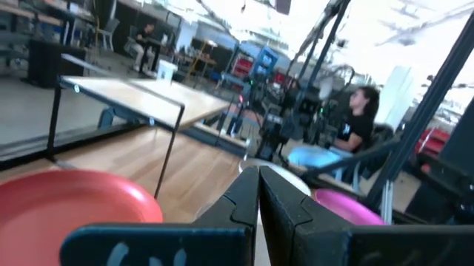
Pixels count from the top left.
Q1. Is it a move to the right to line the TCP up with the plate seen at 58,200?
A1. No

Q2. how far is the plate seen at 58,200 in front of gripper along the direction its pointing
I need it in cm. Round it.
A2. Around 18 cm

